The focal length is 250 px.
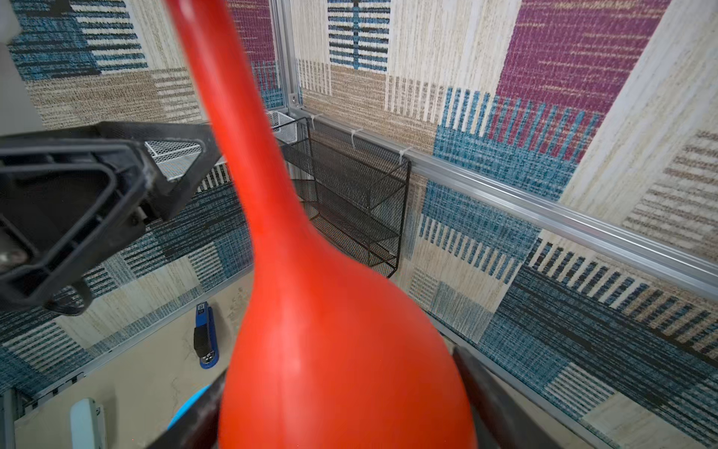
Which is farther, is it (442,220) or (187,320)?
(187,320)

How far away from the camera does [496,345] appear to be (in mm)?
585

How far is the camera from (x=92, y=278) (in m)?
0.541

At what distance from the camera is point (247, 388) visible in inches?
2.19

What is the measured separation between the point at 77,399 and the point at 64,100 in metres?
0.530

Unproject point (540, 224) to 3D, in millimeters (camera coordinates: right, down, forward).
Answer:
(270, 3, 367)

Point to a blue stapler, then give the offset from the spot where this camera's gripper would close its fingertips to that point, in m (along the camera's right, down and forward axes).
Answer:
(206, 339), offset (-0.324, 0.187, 0.454)

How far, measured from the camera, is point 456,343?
0.625 metres

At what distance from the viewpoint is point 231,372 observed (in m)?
0.063

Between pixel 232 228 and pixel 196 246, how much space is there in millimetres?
99

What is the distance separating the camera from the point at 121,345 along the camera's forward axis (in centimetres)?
63.1

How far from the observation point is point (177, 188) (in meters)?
0.174

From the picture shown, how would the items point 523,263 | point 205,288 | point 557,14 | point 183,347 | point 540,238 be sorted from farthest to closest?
1. point 205,288
2. point 183,347
3. point 523,263
4. point 540,238
5. point 557,14

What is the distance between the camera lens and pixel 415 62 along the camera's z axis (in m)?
0.435

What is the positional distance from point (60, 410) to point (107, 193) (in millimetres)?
697

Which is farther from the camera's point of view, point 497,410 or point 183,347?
point 183,347

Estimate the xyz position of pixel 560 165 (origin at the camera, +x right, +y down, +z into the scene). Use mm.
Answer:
(296, -76, 364)

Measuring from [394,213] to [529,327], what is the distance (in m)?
0.349
